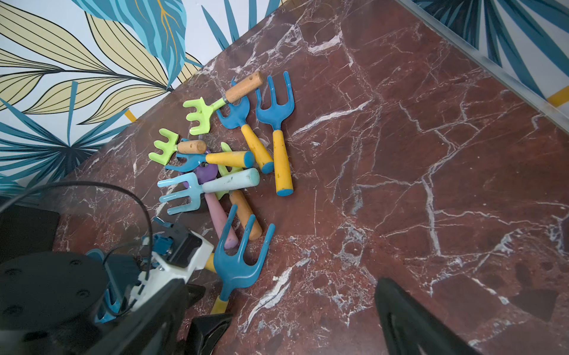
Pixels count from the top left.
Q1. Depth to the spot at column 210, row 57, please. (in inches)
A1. Roughly 20.3 in

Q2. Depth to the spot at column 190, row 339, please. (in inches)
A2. Roughly 8.1 in

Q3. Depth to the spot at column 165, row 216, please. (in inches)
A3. Roughly 16.0 in

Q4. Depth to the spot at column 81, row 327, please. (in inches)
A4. Roughly 4.8 in

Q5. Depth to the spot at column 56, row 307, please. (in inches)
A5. Roughly 4.7 in

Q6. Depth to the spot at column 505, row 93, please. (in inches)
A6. Roughly 9.4 in

